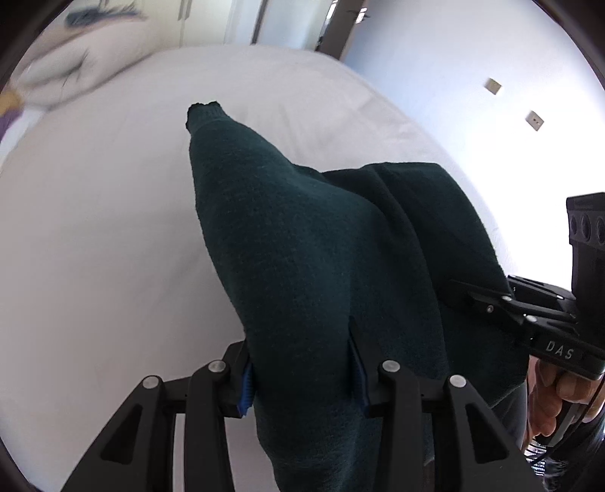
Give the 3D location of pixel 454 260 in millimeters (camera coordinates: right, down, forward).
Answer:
(134, 0, 173)

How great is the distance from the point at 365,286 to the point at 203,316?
165 mm

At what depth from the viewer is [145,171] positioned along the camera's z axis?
28.5cm

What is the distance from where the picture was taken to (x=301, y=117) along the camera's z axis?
17.86 inches

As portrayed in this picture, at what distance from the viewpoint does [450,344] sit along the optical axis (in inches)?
5.86

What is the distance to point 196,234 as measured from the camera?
0.26m

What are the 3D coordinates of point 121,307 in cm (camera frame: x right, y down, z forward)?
(-19.4, 5.0, 19.1)

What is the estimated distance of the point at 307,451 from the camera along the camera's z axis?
0.08m

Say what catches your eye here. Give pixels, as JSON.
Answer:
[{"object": "white bed", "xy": [95, 227]}, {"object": "dark green knitted sweater", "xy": [314, 257]}]

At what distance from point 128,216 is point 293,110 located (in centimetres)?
42.9

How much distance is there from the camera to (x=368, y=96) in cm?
66.9

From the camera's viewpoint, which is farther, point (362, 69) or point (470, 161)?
point (362, 69)

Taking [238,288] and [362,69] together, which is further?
[362,69]

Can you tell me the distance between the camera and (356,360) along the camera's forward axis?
0.09m

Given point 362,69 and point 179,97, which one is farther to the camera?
point 362,69

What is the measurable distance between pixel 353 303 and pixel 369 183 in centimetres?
11.1

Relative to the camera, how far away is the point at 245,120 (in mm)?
402

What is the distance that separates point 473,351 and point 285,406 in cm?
16.6
